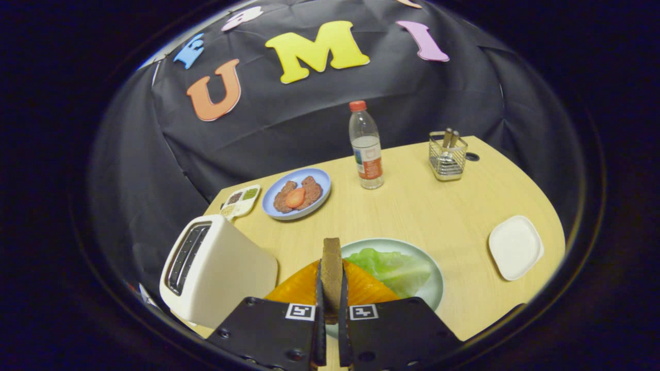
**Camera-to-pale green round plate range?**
15 centimeters

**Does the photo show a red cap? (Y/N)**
Y

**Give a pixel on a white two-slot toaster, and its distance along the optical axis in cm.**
(x=216, y=268), 14 centimeters

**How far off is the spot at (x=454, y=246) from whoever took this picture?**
21 centimeters

